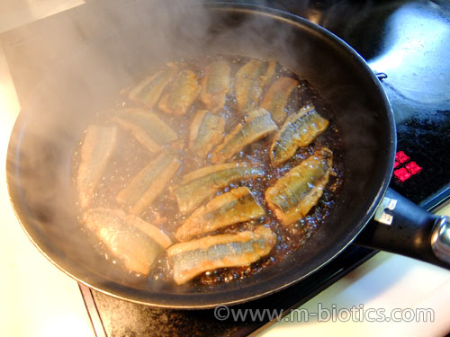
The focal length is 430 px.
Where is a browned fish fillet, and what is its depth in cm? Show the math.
Position in the image: (219, 252)
Opposite edges: (171, 264), (275, 238)
Apparent size = sqrt((275 - 171)^2 + (264 - 238)^2) = 107 px
Physical size ≈ 8.0 cm
Depth = focal length * physical size / apparent size = 430 * 8.0 / 107 = 32.1 cm
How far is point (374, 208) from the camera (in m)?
0.287
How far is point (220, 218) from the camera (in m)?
0.338
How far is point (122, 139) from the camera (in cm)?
39.9
